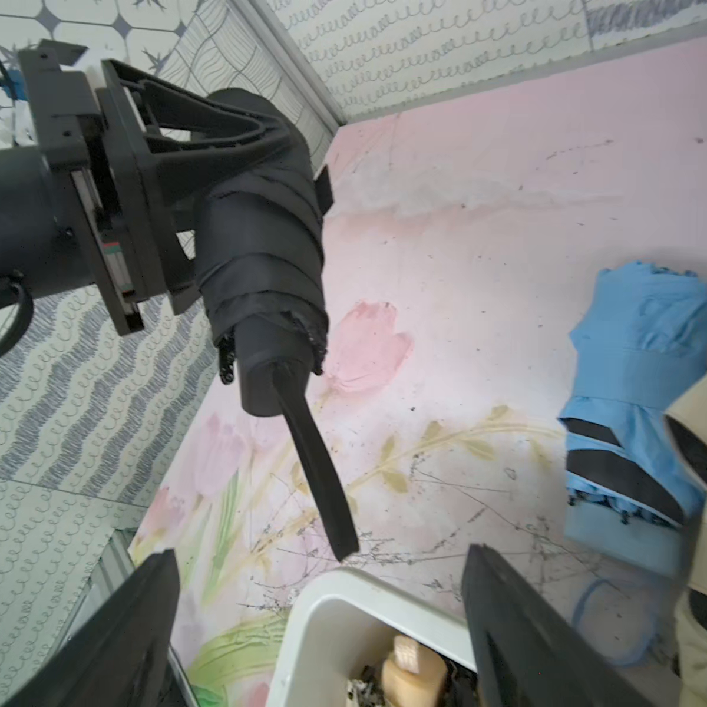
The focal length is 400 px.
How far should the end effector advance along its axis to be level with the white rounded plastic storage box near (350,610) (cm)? 5.8cm
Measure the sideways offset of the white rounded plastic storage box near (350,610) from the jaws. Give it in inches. Right 0.6in
